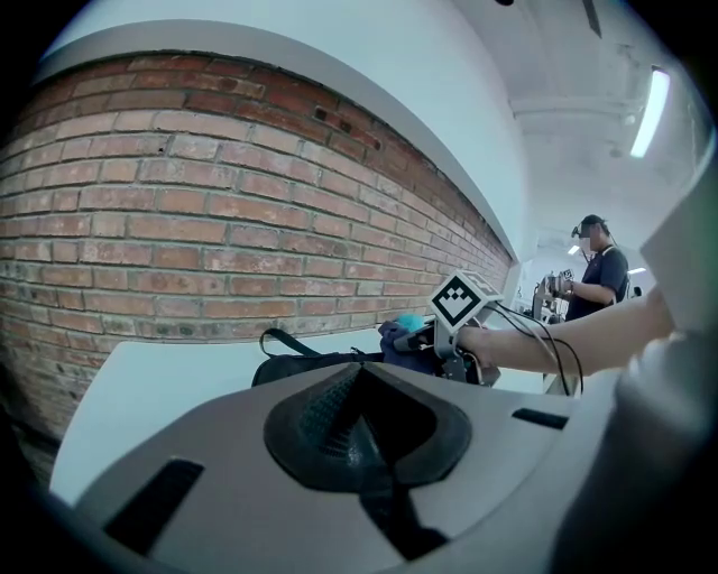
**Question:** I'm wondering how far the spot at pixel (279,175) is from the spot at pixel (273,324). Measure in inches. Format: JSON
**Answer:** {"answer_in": 14.9}

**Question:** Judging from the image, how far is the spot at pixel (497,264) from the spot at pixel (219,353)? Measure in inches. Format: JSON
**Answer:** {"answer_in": 91.3}

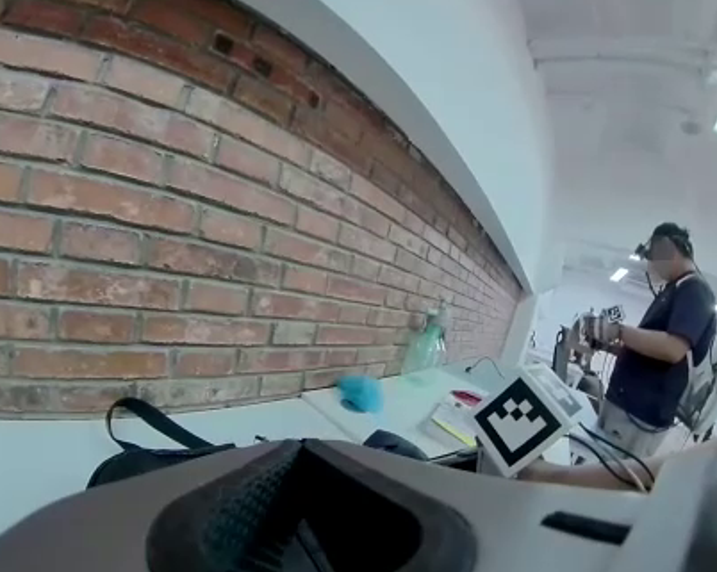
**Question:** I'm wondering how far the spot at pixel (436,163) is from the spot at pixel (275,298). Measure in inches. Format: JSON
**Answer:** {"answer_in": 23.0}

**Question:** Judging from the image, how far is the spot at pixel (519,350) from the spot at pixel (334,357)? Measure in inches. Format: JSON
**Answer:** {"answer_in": 107.4}

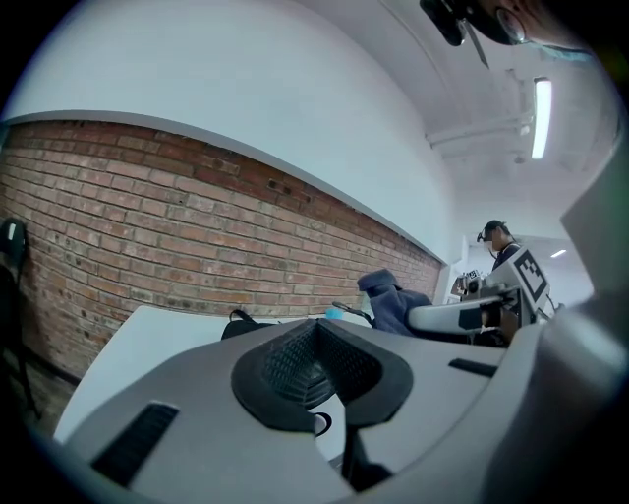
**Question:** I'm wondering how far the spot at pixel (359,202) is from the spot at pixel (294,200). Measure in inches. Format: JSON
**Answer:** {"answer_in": 13.3}

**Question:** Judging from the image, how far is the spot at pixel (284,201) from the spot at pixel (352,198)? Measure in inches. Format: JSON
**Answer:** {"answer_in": 13.3}

